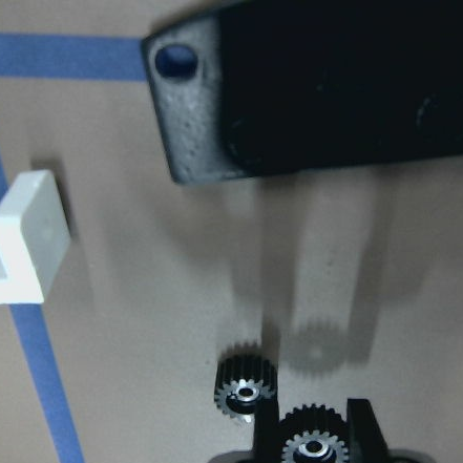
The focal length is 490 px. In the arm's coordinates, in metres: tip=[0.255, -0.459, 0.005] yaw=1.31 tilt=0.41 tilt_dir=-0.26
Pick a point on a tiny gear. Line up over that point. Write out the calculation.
Tiny gear: at (315, 451)
Where the gripper would land: (312, 428)
Offset right in the image ≈ 0.001 m
Offset up in the image ≈ 0.001 m
Image right, in the arm's axes = (cos(yaw), sin(yaw)) = (cos(1.31), sin(1.31)) = (0.258, 0.966)
Image up, in the arm's axes = (-sin(yaw), cos(yaw)) = (-0.966, 0.258)
Move = offset right · image right + offset up · image up = 0.001 · (0.258, 0.966) + 0.001 · (-0.966, 0.258) = (-0.001, 0.001) m
New position = tip + move = (0.255, -0.459) + (-0.001, 0.001) = (0.254, -0.458) m
Length of the move = √((-0.001)² + 0.001²) = 0.001 m
Lined up already (within 0.02 m)? 0.001 < 0.02, so yes
